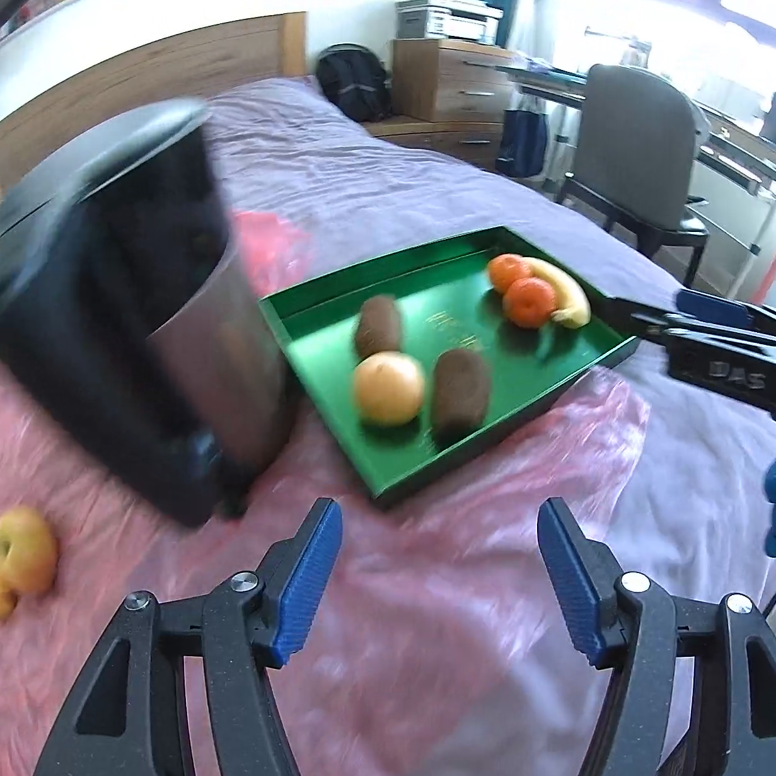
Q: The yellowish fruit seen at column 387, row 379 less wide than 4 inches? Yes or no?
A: Yes.
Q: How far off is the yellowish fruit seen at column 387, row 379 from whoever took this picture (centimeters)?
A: It's about 26.0 centimeters away.
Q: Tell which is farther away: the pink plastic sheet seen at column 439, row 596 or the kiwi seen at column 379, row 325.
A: I'd go with the kiwi.
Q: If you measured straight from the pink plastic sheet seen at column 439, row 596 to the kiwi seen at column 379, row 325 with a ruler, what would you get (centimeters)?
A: ~20.1 centimeters
